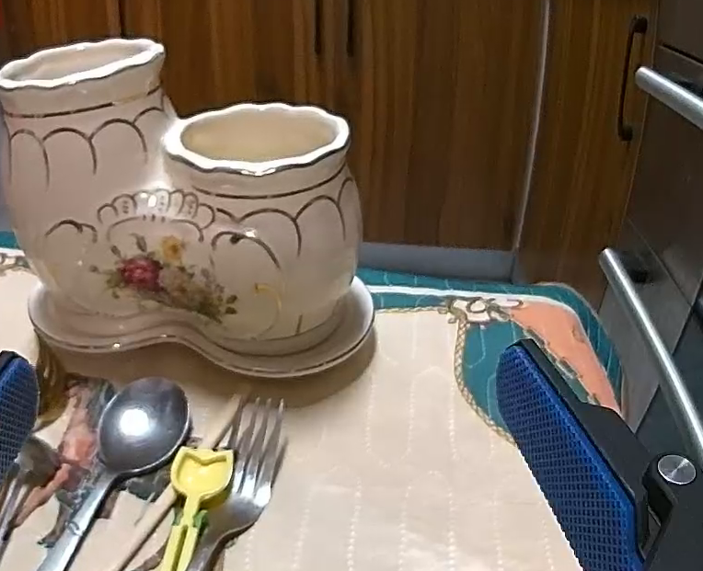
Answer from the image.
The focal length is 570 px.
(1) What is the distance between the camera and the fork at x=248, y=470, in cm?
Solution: 23 cm
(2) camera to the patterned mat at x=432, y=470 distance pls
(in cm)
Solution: 23 cm
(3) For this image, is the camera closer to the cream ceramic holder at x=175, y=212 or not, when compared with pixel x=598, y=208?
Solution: yep
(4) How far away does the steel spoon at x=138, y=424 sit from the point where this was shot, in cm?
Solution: 23 cm
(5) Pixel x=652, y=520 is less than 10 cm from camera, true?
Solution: yep
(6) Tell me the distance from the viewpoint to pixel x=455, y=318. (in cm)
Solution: 32 cm
